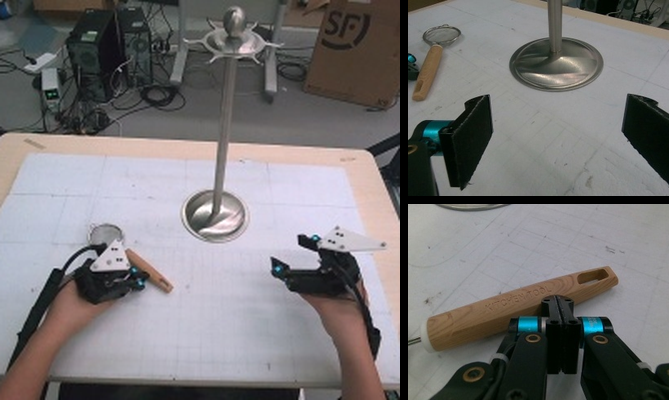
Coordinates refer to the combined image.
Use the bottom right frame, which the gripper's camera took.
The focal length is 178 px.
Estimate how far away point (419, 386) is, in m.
0.098
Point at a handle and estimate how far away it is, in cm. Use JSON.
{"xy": [520, 308], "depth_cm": 9.7}
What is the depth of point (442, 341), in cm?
9.5
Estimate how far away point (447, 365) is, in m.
0.103
